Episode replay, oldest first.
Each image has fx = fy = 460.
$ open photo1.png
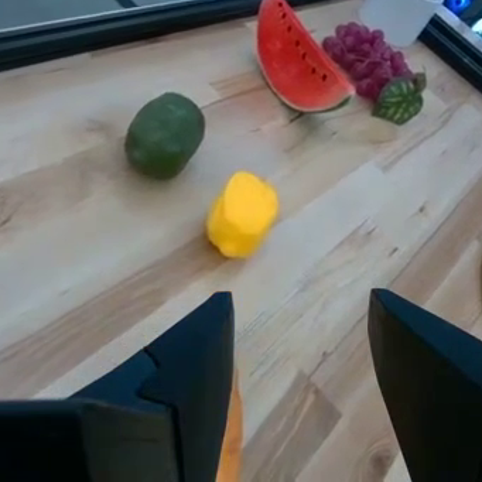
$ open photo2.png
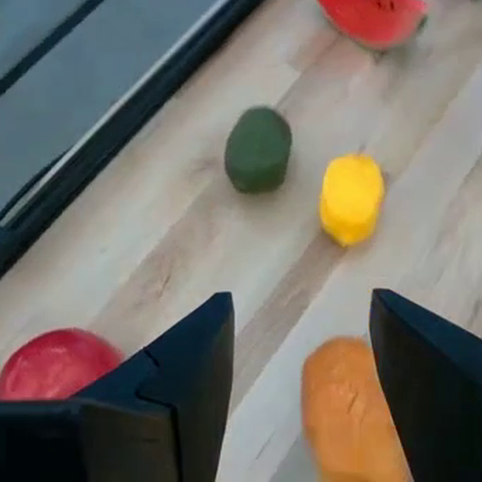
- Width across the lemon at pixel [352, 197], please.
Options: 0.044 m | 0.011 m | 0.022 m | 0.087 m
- 0.044 m
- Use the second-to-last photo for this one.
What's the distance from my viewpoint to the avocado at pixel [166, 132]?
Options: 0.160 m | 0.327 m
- 0.327 m
